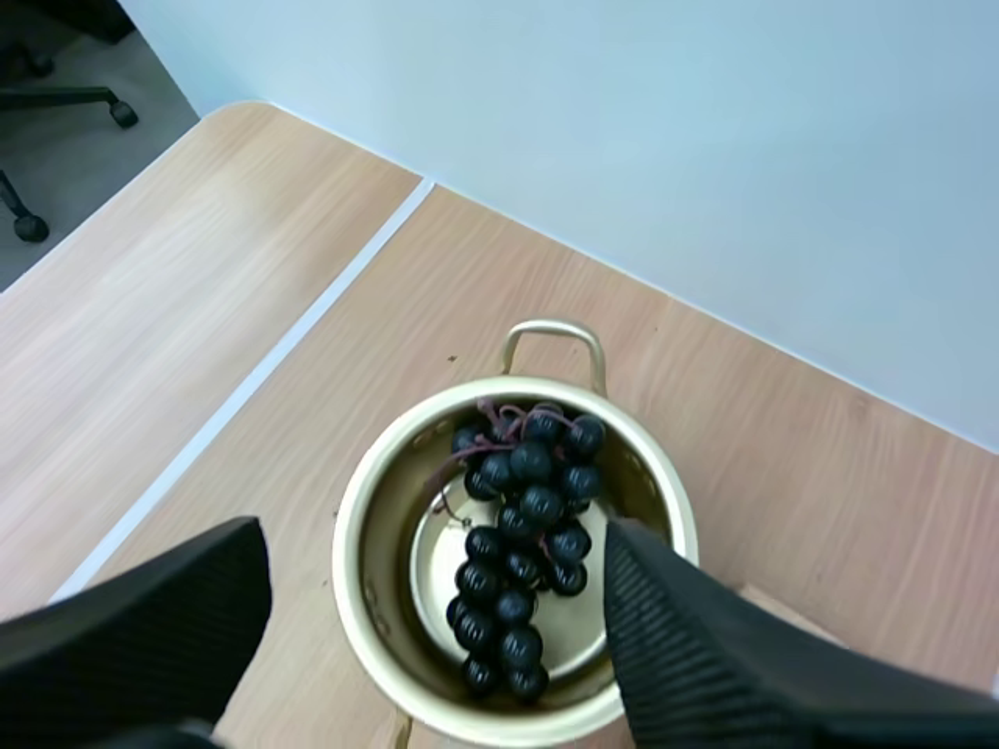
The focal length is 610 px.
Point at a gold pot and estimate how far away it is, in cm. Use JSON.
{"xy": [397, 550], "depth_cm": 31.9}
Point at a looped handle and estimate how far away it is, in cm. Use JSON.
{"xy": [519, 331], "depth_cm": 30.5}
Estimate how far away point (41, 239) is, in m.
1.46
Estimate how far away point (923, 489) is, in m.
0.34
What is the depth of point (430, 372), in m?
0.40
